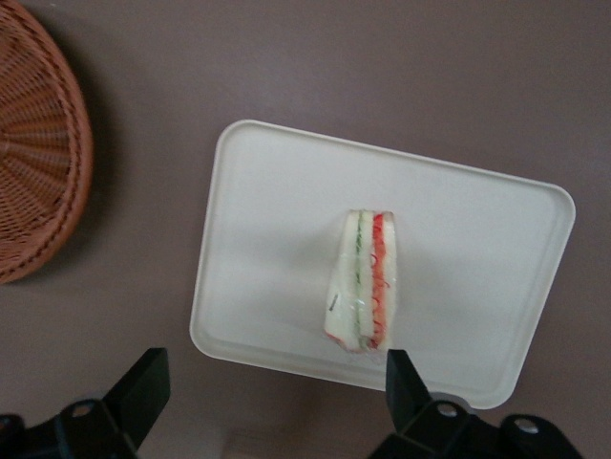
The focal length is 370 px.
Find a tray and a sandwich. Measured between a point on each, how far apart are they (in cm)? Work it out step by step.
Tray: pixel (477, 240), depth ≈ 39.5 cm
Sandwich: pixel (362, 279), depth ≈ 36.3 cm
Offset in the image plane ≈ 13.4 cm
Depth offset = 39.5 − 36.3 = 3.2 cm
Straight-line distance = √(offset in the image plane² + depth offset²) = √(13.4² + 3.2²) = 13.8 cm
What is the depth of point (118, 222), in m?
0.399
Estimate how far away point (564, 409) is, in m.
0.435
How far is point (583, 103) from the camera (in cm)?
36.6
